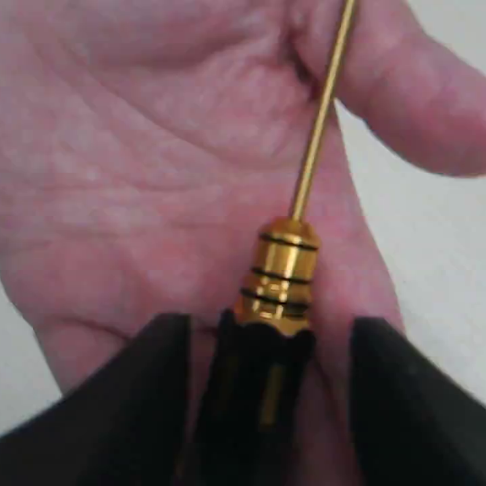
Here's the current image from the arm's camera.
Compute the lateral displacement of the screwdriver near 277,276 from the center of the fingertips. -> Right by 1 mm
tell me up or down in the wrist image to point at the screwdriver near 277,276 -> Up
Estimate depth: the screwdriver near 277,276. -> 111 mm
